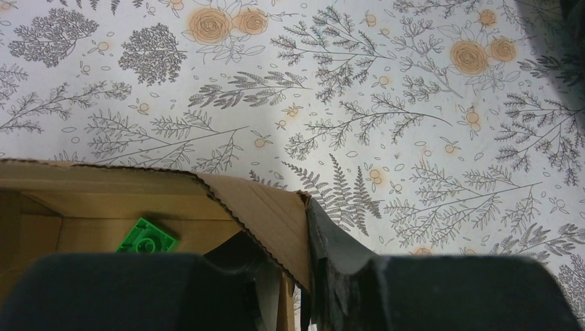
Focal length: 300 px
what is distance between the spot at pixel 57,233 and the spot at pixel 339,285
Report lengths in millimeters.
259
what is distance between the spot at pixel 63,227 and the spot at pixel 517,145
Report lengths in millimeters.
405
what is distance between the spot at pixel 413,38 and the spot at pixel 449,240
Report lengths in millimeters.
201
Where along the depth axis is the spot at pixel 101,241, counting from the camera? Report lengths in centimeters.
23.2
